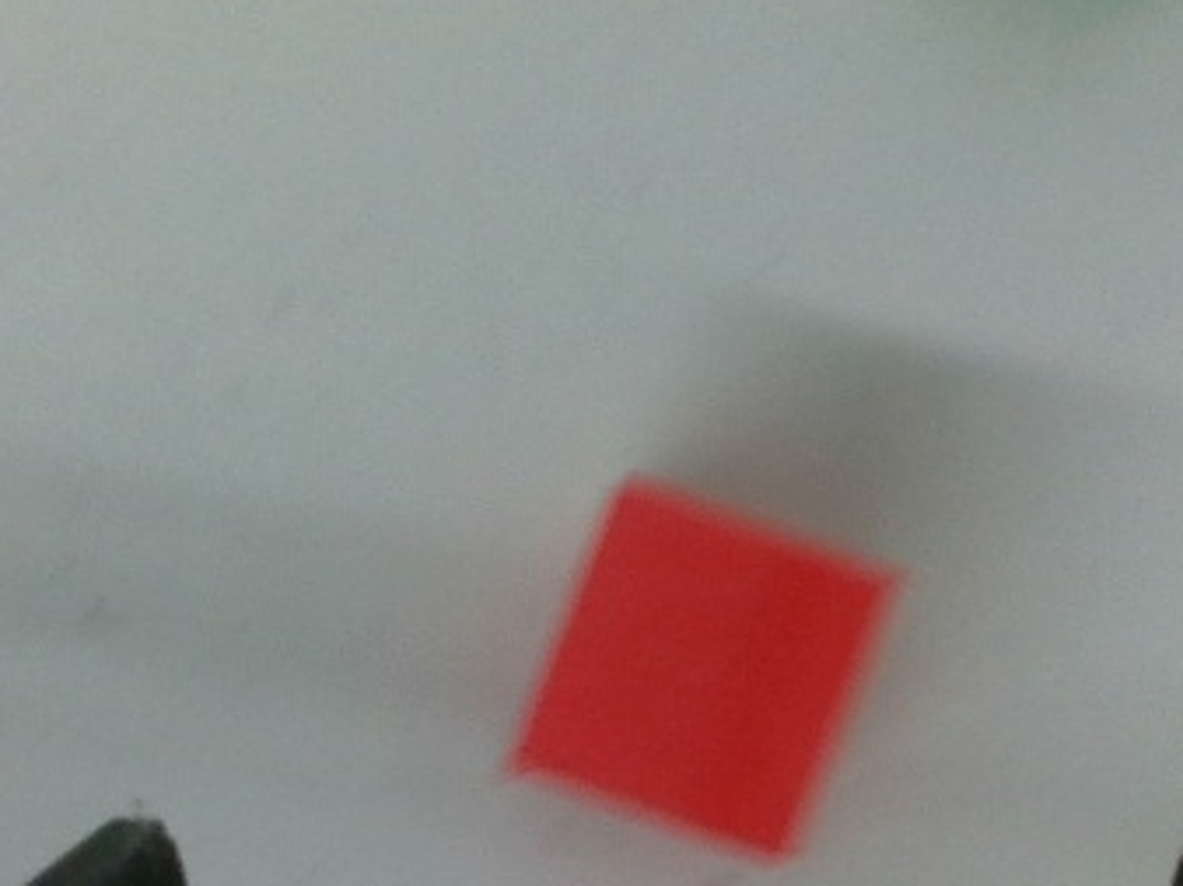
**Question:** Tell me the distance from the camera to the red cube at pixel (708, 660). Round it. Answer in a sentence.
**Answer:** It's roughly 9 inches from the lens.

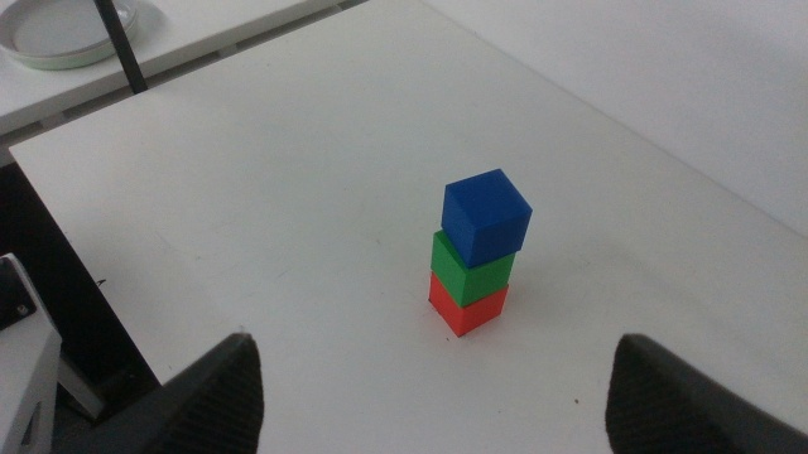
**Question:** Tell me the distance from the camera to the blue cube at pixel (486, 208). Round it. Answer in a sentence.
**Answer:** It's roughly 17 inches from the lens.

